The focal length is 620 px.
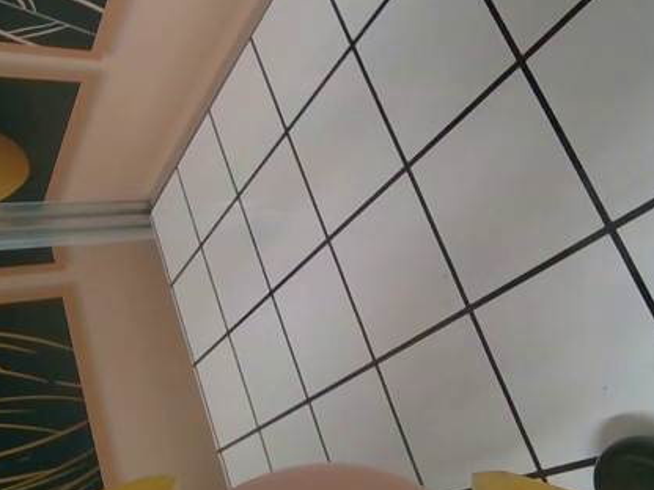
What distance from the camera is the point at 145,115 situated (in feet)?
2.137

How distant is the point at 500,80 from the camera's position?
1.129 feet

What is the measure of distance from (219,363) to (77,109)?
29.2 cm

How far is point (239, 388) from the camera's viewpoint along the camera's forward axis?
613 mm

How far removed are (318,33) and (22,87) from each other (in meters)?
0.281

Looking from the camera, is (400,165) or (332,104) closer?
(400,165)

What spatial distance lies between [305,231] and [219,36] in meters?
0.214

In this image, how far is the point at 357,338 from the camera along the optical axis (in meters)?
0.460

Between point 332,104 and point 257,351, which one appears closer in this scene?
point 332,104

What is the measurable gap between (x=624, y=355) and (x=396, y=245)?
0.163 m

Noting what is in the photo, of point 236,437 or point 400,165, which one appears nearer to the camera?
point 400,165

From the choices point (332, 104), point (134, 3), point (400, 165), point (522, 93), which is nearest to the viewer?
point (522, 93)

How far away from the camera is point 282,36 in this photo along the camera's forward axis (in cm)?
50.6

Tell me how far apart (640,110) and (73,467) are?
0.627m

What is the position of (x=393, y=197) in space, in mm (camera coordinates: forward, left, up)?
(418, -44, 32)

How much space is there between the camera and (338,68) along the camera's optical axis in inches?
17.83

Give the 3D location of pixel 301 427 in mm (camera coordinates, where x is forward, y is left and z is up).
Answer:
(530, 23, -159)

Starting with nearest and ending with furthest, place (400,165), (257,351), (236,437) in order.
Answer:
(400,165), (257,351), (236,437)

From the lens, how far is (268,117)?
0.533 m

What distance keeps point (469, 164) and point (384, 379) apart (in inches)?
6.51

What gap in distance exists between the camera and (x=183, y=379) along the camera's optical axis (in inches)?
28.74

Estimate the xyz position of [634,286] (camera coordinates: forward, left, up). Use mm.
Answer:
(292, -144, -20)

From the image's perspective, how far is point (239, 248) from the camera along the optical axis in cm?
58.9
